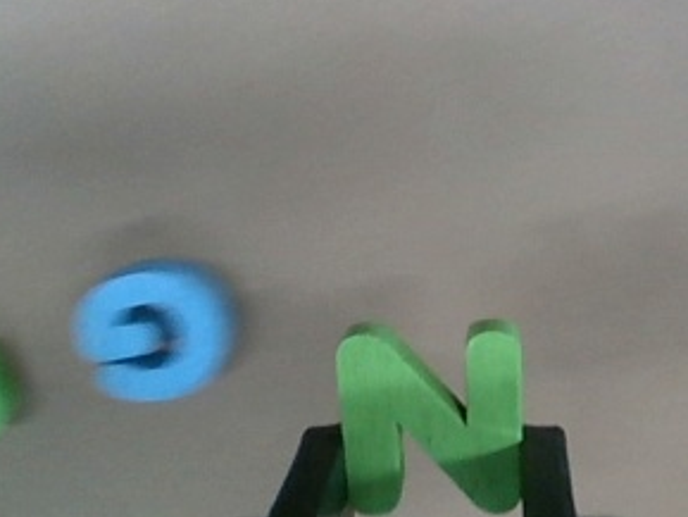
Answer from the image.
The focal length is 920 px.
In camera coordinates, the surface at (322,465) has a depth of 15.1cm.
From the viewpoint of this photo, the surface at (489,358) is 14.9cm away.
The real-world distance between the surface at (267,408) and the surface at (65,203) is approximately 6.6cm.
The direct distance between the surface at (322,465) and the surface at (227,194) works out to 7.9cm.
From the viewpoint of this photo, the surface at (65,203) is 21.6cm away.
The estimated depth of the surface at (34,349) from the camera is 22.9cm.
